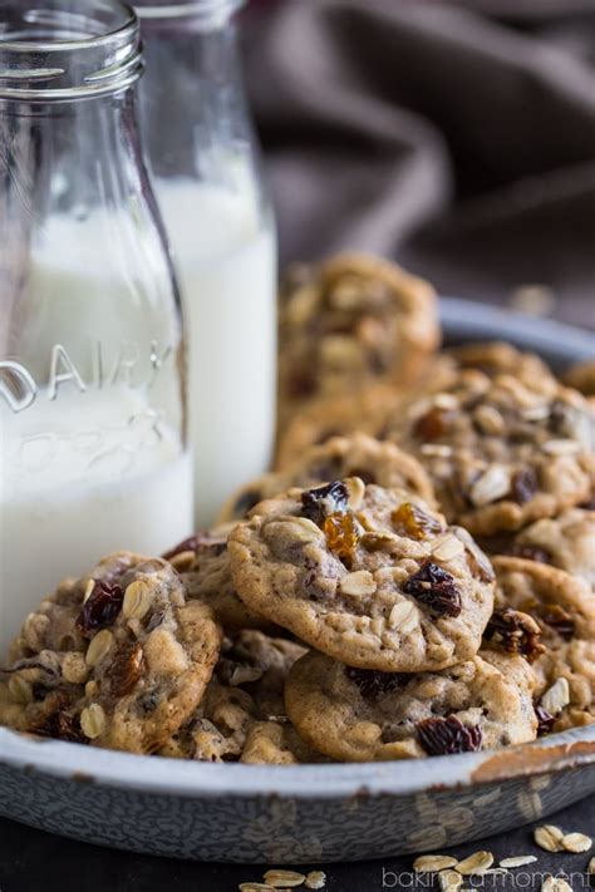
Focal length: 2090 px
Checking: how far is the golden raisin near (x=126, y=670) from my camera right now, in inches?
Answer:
Its depth is about 19.2 inches.
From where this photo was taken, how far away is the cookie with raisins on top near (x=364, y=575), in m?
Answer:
That's 0.495 metres.
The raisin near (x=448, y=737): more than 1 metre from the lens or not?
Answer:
No
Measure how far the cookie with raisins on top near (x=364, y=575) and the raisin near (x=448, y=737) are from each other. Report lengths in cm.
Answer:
Around 4.3 centimetres.
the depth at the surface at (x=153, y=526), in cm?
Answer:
The surface at (x=153, y=526) sits about 58.2 centimetres away.
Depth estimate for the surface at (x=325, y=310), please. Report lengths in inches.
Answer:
28.5 inches, roughly.
